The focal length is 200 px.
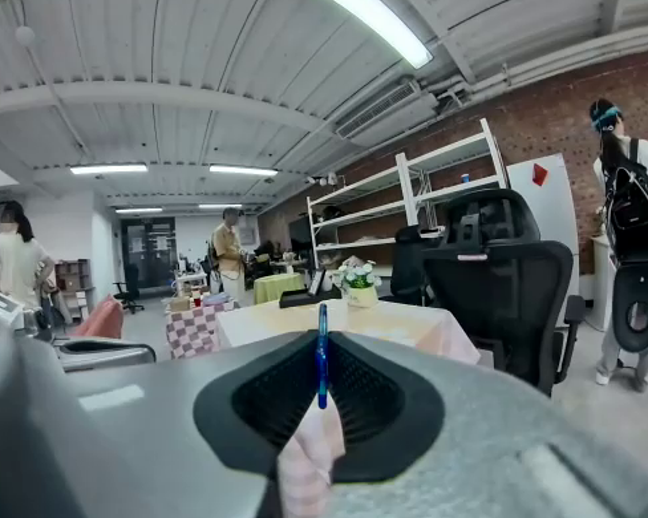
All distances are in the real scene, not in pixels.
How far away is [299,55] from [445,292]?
224.6 centimetres

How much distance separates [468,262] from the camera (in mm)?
561

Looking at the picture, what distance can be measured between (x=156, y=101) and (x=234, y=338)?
236.9 cm

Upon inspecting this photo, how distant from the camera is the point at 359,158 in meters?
3.25

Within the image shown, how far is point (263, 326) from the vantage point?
727 millimetres

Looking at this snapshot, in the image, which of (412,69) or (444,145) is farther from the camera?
(444,145)

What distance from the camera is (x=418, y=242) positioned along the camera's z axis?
176.9 centimetres

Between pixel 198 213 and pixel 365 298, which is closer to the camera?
pixel 365 298

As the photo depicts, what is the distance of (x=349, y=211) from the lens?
3.60 metres

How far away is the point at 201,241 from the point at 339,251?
13.295 ft

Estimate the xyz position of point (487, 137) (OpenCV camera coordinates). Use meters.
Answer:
(1.495, -1.050, 1.298)

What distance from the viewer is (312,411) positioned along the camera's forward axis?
30.0 centimetres

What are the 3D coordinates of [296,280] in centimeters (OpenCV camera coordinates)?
(-33.4, 27.1, 246.0)

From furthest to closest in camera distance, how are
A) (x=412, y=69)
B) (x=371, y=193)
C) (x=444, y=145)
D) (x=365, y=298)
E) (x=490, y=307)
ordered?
(x=371, y=193), (x=444, y=145), (x=412, y=69), (x=365, y=298), (x=490, y=307)

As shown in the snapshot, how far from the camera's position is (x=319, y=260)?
3.68m

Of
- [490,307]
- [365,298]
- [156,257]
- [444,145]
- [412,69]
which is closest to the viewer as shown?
[490,307]

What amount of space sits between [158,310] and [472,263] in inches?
213.77

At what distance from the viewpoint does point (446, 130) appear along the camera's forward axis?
2.05 m

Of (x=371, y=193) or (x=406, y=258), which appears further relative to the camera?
(x=371, y=193)

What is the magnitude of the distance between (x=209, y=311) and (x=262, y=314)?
3.226ft

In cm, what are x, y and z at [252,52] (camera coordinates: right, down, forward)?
(-66.3, -184.3, 119.9)

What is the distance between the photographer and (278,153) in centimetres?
335.4

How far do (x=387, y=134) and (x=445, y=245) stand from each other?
8.615 feet
